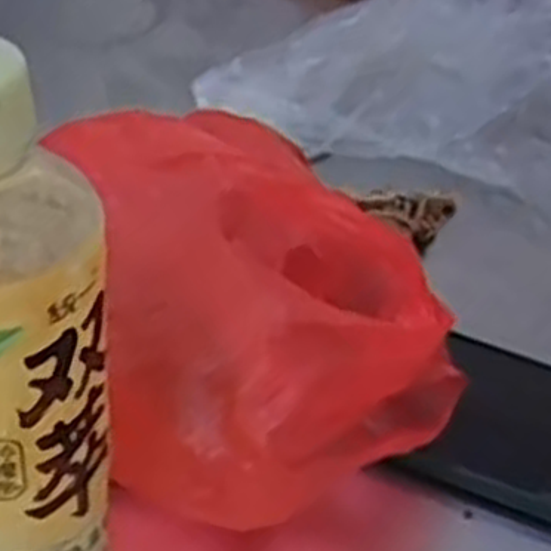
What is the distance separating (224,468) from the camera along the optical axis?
338 millimetres

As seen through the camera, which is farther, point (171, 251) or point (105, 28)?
point (105, 28)

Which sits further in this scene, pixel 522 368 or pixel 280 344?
pixel 522 368

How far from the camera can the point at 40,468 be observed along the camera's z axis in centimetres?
30.1

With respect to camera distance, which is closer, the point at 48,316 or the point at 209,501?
the point at 48,316

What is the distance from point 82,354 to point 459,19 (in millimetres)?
420

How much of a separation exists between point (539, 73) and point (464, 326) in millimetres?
174

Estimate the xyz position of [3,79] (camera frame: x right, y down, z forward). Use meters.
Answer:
(-0.061, -0.043, 0.251)

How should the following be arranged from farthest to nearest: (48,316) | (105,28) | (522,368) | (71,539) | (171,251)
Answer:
(105,28) > (522,368) > (171,251) > (71,539) > (48,316)

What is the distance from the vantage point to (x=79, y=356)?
0.291m

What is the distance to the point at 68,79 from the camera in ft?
2.574

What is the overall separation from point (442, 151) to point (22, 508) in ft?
1.198

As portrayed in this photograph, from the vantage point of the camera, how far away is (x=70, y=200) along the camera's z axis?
309mm

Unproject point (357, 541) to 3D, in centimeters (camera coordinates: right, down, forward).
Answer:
(3.3, 10.6, 43.4)

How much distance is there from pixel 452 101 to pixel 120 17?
25.2 centimetres

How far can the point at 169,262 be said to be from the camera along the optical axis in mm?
377

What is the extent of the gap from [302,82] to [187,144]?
9.14 inches

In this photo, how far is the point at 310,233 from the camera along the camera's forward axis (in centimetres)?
40.5

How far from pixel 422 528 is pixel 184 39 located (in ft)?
1.350

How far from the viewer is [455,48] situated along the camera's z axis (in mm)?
646

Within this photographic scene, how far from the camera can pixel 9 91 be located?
0.251 m

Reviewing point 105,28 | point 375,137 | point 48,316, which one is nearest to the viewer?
point 48,316

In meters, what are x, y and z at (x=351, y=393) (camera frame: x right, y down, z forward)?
(0.025, 0.038, 0.356)
